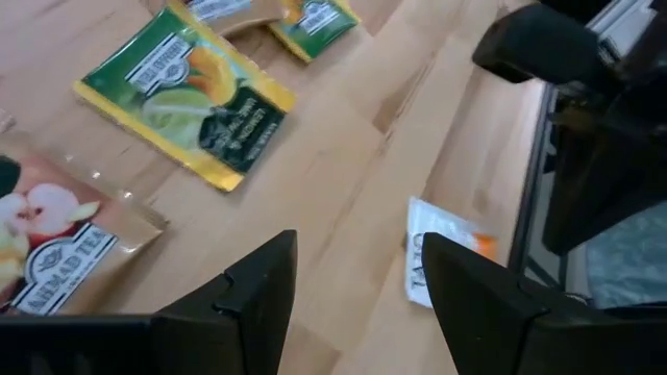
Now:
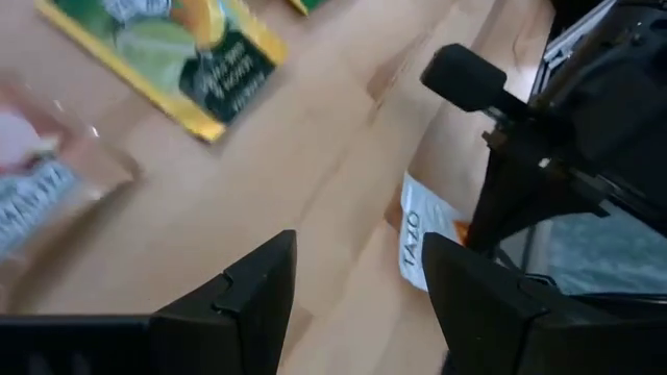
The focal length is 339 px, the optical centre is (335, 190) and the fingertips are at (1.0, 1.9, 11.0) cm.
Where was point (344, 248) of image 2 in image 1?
[365, 283]
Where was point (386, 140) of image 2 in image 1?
[399, 167]
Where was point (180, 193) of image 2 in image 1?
[205, 241]
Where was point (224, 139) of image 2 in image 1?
[243, 187]
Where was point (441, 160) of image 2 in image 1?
[457, 181]
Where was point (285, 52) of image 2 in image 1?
[292, 100]
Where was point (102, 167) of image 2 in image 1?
[134, 224]
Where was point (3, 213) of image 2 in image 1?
[51, 276]
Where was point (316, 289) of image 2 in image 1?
[341, 326]
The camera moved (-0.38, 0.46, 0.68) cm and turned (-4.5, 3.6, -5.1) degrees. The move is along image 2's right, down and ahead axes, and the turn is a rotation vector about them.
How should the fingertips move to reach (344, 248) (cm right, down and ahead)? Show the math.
Same point in image 1: (365, 283)
Lens distortion: small
Without the rotation = (365, 283) rotated by (4.5, -3.6, 5.1) degrees = (336, 256)
Disparity in x = 336 - 344 = -8 px, too small to triangulate
Depth by eye ≈ 18.4 cm
Right of the camera = (x - centre x) * depth / focal length = (344 - 335) * 18.4 / 339 = 0.5 cm
Down from the camera = (y - centre y) * depth / focal length = (248 - 190) * 18.4 / 339 = 3.1 cm
From the fingertips = (right, down, depth) - fingertips = (0.5, 3.1, 18.4) - (1.0, 1.9, 11.0) = (-0.5, 1.2, 7.4) cm
Between the fingers? no
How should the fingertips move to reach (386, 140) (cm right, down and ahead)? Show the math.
Same point in image 1: (399, 167)
Lens distortion: small
Without the rotation = (399, 167) rotated by (4.5, -3.6, 5.1) degrees = (381, 145)
Disparity in x = 381 - 386 = -5 px, too small to triangulate
Depth by eye ≈ 21.7 cm
Right of the camera = (x - centre x) * depth / focal length = (386 - 335) * 21.7 / 339 = 3.3 cm
Down from the camera = (y - centre y) * depth / focal length = (140 - 190) * 21.7 / 339 = -3.2 cm
From the fingertips = (right, down, depth) - fingertips = (3.3, -3.2, 21.7) - (1.0, 1.9, 11.0) = (2.3, -5.1, 10.7) cm
Between the fingers? no
